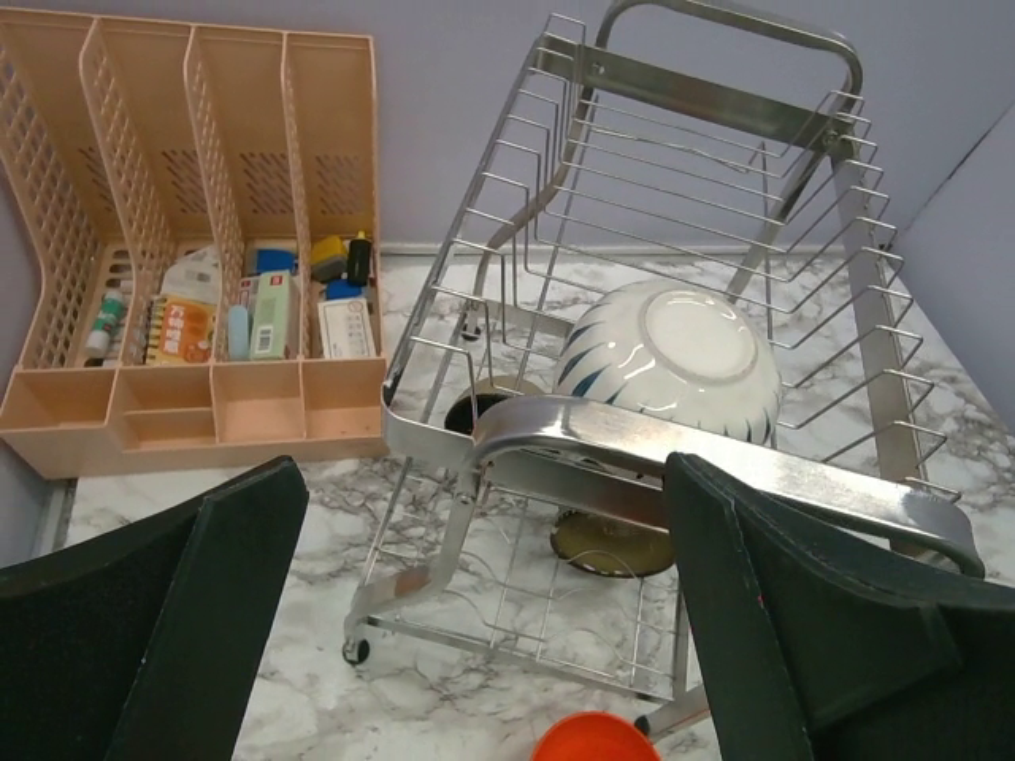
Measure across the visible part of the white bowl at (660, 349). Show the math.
Physical size ≈ 9.7 cm
Opposite edges: (574, 327), (779, 378)
Size in pixels = √((779 - 574)² + (378 - 327)²) = 211 px
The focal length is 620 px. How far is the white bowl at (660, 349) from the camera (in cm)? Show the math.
Depth = focal length × physical size / size in pixels = 620 × 9.7 / 211 = 28.5 cm
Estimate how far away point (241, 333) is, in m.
0.640
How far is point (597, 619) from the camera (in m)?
0.590
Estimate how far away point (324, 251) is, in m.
0.766
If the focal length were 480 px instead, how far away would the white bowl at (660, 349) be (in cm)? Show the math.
Depth = focal length × physical size / size in pixels = 480 × 9.7 / 211 = 22.1 cm
